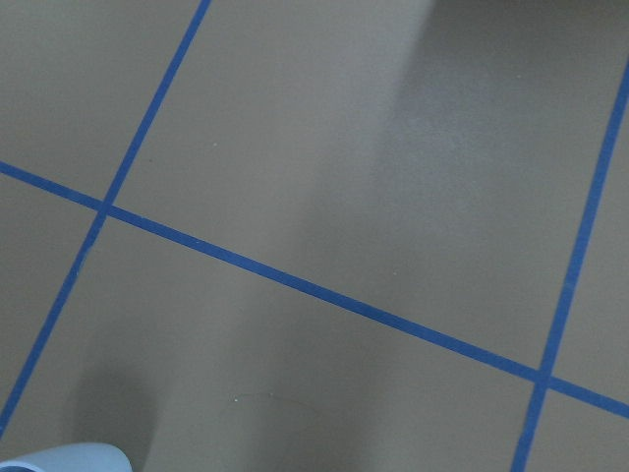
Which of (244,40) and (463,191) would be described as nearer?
(463,191)

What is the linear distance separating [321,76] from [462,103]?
0.132m

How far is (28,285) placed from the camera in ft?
1.344

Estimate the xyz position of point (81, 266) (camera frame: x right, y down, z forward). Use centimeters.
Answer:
(-21.1, 2.9, 40.9)

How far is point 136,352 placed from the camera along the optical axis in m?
0.390

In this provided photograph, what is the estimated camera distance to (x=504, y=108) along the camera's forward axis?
0.407 m

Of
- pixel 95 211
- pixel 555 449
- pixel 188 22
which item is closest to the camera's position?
pixel 555 449

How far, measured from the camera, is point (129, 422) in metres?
0.378

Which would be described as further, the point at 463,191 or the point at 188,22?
the point at 188,22

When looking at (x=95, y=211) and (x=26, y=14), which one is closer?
(x=95, y=211)

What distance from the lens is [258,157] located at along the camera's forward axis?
416 millimetres

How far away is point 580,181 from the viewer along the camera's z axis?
38.9cm

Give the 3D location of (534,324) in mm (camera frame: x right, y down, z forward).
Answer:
(179, 73, 369)

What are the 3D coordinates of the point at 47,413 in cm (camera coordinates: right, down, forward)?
(-22.8, 15.3, 38.5)

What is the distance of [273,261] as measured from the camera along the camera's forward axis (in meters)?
0.396

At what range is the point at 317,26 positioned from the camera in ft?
1.440

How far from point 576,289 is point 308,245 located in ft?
0.737

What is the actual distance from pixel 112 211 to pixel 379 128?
0.257m

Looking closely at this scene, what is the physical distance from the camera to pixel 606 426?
0.349 m

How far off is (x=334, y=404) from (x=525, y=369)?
0.510 ft

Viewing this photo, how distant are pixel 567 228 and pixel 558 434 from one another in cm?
16.5

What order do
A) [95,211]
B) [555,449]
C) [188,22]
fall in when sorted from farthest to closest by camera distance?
[188,22] > [95,211] > [555,449]

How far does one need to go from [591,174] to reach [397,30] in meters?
0.217
